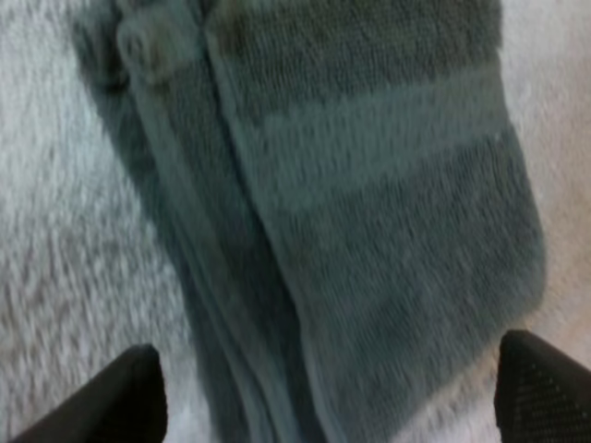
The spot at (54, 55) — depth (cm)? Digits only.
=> 11.0
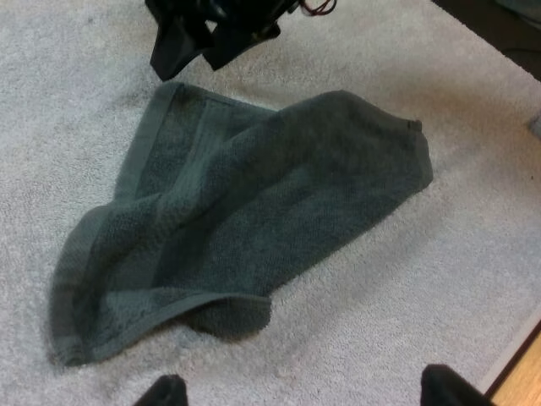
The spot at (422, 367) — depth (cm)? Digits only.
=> 35.4
